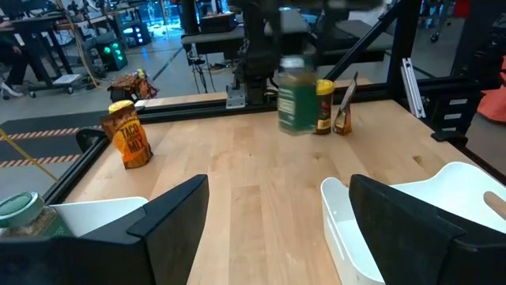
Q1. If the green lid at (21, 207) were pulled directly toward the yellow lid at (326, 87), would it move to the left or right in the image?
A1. Right.

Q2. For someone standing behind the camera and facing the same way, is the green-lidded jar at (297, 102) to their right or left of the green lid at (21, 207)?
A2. Right.

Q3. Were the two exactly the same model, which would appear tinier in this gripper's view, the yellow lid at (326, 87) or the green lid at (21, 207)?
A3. The yellow lid.

